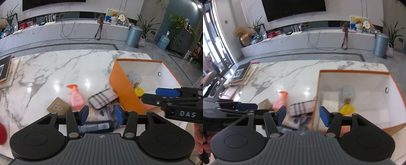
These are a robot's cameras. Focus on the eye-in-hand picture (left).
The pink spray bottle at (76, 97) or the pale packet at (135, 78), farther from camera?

the pale packet

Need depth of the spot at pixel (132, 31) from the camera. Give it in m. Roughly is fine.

~1.46 metres

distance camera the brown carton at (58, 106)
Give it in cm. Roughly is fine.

~25 centimetres

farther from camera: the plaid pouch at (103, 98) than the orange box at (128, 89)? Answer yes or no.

yes

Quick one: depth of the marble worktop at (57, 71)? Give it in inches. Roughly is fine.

~16 inches

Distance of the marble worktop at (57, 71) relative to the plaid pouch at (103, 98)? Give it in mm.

~246 millimetres

